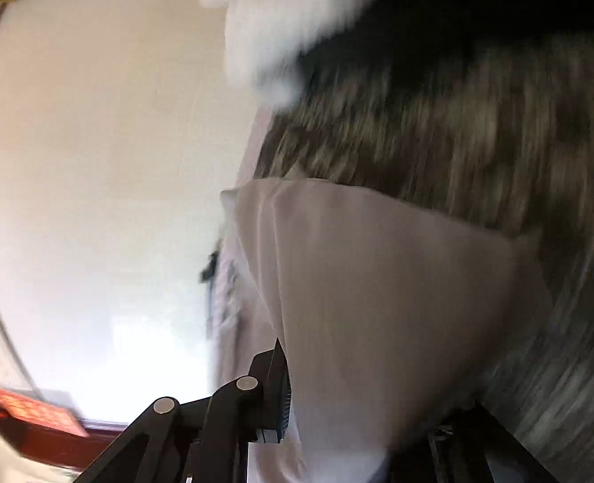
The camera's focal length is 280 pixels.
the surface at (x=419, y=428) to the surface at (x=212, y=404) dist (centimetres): 6
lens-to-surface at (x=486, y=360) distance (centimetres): 6
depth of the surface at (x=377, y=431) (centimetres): 6
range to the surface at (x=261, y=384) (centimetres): 8
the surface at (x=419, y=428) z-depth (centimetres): 5
